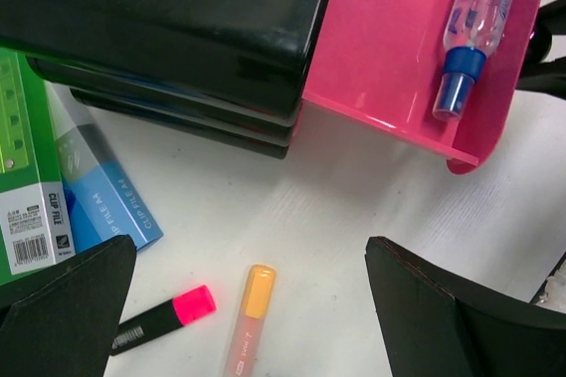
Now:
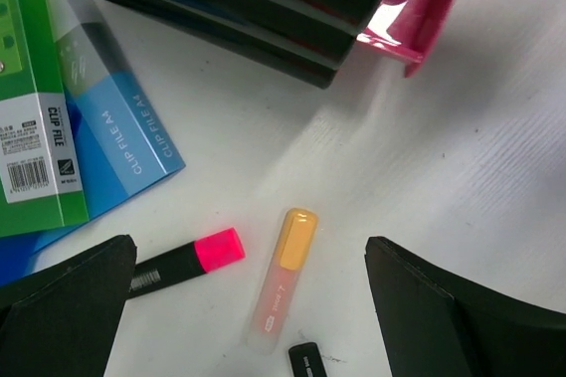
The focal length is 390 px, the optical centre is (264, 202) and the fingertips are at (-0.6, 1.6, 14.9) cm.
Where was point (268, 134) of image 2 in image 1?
[232, 205]
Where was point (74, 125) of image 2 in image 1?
[69, 207]
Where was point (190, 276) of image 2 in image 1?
[169, 329]
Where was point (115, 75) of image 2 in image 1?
[104, 164]
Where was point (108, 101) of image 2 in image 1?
[98, 186]
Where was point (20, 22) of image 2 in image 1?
[28, 128]
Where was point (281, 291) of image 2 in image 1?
[248, 337]
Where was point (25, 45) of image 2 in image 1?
[31, 145]
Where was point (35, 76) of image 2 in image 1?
[39, 169]
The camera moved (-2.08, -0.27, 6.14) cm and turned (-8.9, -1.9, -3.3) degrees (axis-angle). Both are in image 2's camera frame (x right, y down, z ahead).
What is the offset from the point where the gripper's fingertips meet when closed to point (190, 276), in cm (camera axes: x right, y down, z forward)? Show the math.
Match in image 1: (169, 329)
Lens distortion: small, but there's too little parallax to triangulate reliably
Depth by eye: about 29.7 cm
Right of the camera = (x - centre x) * depth / focal length = (190 - 264) * 29.7 / 390 = -5.6 cm
Down from the camera = (y - centre y) * depth / focal length = (276 - 202) * 29.7 / 390 = 5.6 cm
From the fingertips = (right, down, depth) - fingertips = (-5.6, 5.6, 29.7) - (-0.6, 1.6, 14.9) = (-5.0, 4.0, 14.8) cm
Is that point where the fingertips would close? no
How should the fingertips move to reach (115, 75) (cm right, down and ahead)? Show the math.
Match in image 1: (104, 164)
Lens distortion: small, but there's too little parallax to triangulate reliably
Depth by eye: about 28.6 cm
Right of the camera = (x - centre x) * depth / focal length = (115 - 264) * 28.6 / 390 = -10.9 cm
Down from the camera = (y - centre y) * depth / focal length = (75 - 202) * 28.6 / 390 = -9.3 cm
From the fingertips = (right, down, depth) - fingertips = (-10.9, -9.3, 28.6) - (-0.6, 1.6, 14.9) = (-10.3, -10.9, 13.7) cm
Is that point where the fingertips would close? no
